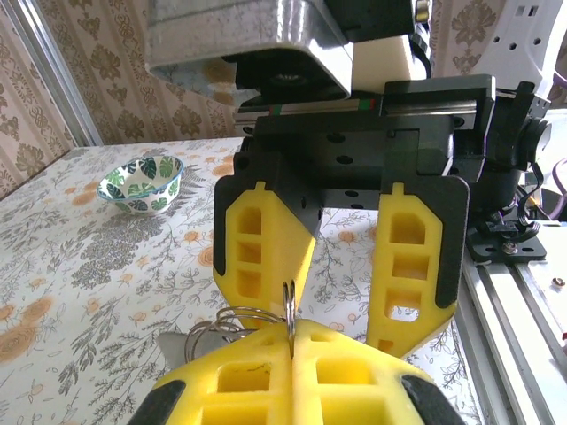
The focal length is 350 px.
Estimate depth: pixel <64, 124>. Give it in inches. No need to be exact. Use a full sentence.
Relative to the camera, pixel <64, 124> sits at a depth of 30 in.
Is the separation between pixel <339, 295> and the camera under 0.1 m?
nope
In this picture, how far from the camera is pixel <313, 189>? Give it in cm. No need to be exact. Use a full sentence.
Pixel <313, 189> lies at roughly 16 cm from the camera.
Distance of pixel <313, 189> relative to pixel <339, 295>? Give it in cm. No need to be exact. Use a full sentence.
As the crow flies, pixel <339, 295> to pixel <313, 189> is 21 cm.
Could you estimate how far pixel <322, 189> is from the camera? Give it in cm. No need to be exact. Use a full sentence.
The camera sees pixel <322, 189> at a depth of 16 cm.
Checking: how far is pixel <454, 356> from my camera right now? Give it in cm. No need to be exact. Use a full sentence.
Seen from the camera, pixel <454, 356> lies at a depth of 28 cm.
